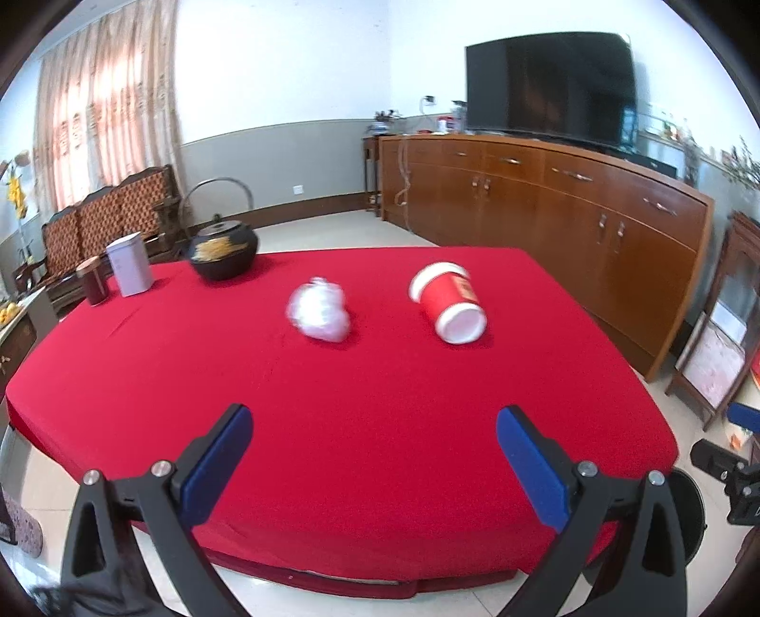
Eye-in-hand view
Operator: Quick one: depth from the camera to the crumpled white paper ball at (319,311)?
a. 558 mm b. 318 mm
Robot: b
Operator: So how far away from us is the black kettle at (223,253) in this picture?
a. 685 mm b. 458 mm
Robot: b
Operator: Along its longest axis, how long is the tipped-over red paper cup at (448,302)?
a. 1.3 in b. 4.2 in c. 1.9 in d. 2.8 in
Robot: b
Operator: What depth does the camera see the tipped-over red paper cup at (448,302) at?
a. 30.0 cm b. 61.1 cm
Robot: a
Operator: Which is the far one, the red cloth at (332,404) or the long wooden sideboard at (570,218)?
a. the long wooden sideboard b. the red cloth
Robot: a
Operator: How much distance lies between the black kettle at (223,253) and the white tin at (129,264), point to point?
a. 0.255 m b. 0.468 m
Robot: a
